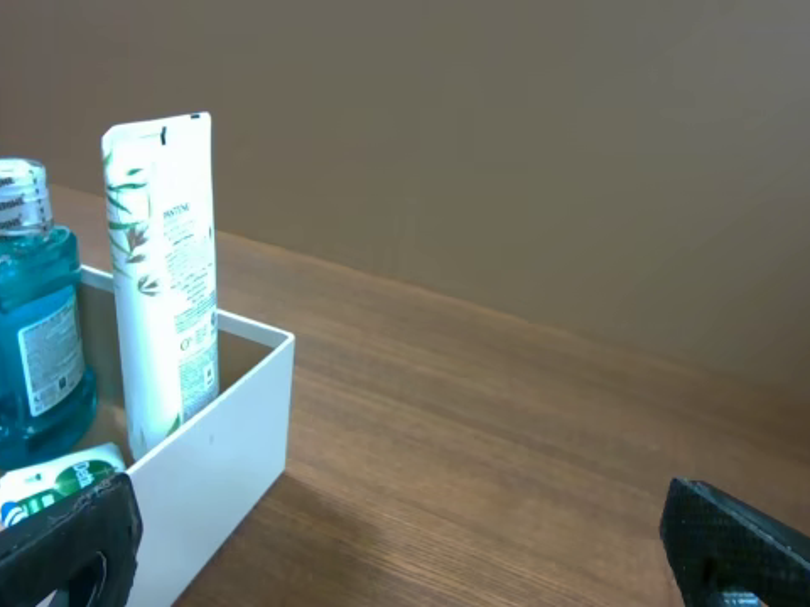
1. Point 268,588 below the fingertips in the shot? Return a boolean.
true
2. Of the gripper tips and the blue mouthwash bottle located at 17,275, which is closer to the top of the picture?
the blue mouthwash bottle located at 17,275
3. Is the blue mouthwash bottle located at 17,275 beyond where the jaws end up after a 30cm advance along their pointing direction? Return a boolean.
false
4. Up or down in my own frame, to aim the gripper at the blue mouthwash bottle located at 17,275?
down
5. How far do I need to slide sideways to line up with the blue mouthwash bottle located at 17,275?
left: 19.7cm
